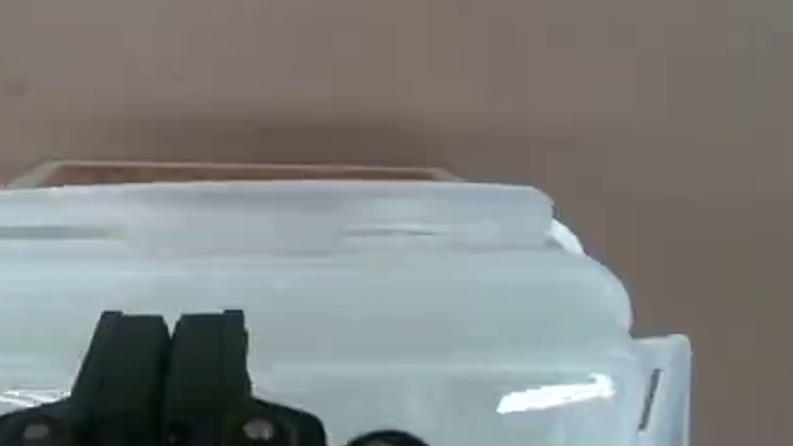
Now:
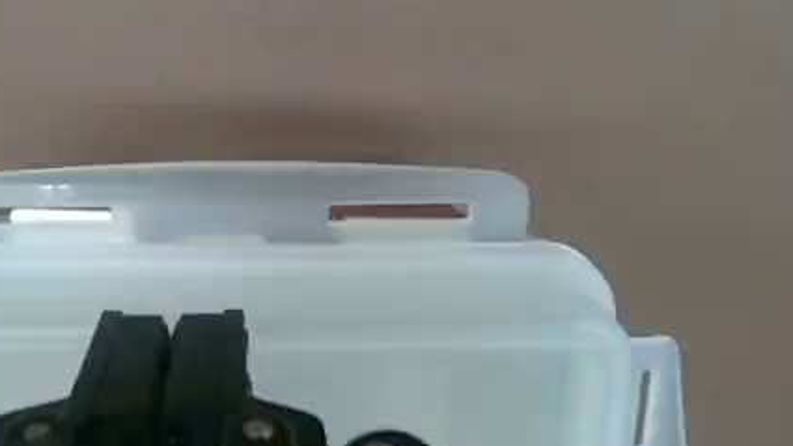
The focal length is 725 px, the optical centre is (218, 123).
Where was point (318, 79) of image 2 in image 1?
[320, 78]
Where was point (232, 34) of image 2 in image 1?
[241, 37]
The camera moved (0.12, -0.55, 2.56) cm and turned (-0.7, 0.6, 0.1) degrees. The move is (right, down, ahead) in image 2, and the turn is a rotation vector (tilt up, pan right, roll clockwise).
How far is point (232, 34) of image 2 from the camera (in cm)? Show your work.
In image 1: (241, 37)
Lens distortion: small
With the camera's turn undone = (241, 37) rotated by (0.7, -0.6, -0.1) degrees = (233, 28)
Parallax in y = 28 - 34 = -6 px, too small to triangulate
Depth by eye: about 29.7 cm
